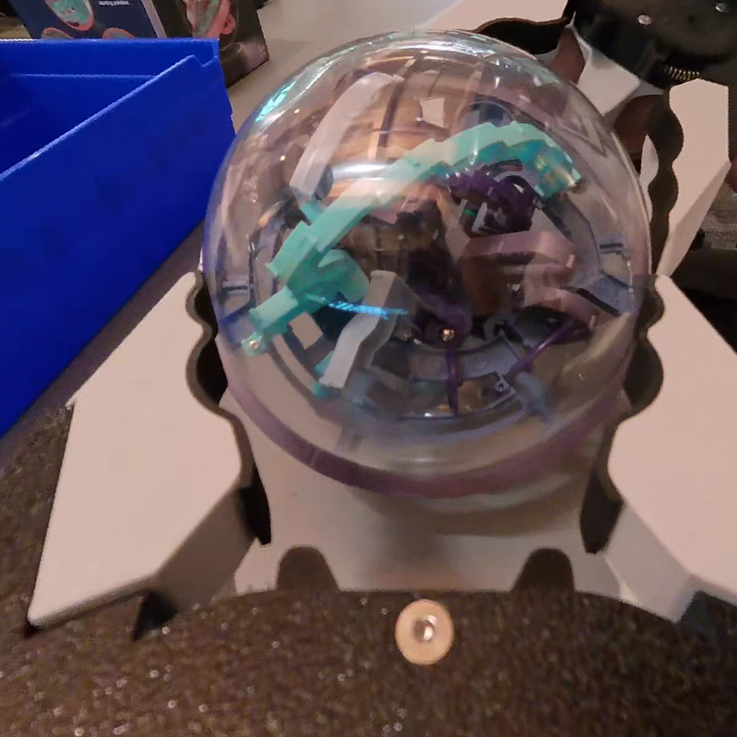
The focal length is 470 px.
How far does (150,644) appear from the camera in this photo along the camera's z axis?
0.06 metres

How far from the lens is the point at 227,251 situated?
13.0 cm

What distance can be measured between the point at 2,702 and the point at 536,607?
0.185ft

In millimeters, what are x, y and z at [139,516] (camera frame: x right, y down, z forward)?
(-31, 20, 73)

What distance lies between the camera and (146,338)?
4.18 inches

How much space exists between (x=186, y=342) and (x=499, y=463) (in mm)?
83

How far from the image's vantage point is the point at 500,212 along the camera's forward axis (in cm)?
11.5

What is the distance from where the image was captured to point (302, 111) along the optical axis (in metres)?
0.13

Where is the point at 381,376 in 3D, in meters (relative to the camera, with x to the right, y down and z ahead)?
(0.004, 0.001, 0.124)

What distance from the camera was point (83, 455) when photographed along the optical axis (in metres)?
0.08

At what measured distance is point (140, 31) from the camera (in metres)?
0.45

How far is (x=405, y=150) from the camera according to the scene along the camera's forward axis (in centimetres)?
11.6

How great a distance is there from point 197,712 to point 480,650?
28 mm

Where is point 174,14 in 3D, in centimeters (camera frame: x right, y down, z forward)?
(-19.1, -35.7, 45.4)

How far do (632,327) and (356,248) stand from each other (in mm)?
77

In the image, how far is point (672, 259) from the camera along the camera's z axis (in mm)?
150
